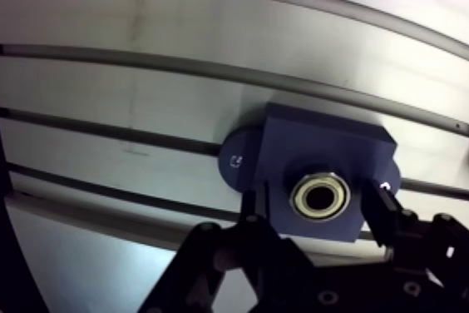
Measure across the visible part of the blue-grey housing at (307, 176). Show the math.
True size ≈ 7.6 cm
Endpoints: (295, 235), (321, 113)
Size in the image = √((321 - 295)² + (235 - 113)²) = 125 px
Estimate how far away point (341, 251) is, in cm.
23.9
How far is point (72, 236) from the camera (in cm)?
22.3
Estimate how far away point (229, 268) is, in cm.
12.9
